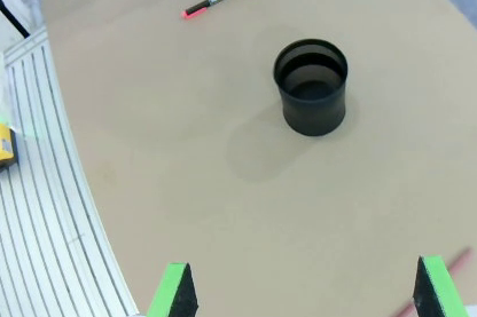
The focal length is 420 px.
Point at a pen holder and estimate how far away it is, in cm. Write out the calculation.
Pixel: (310, 72)
Endpoints: (310, 39), (310, 135)
Size in pixels = 135 - 39 = 96 px
Real size ≈ 12.0 cm
Depth = focal length · real size / size in pixels = 420 · 12.0 / 96 = 52.5 cm
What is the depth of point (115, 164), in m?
0.539
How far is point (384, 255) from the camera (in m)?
0.470
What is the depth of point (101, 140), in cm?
55.4
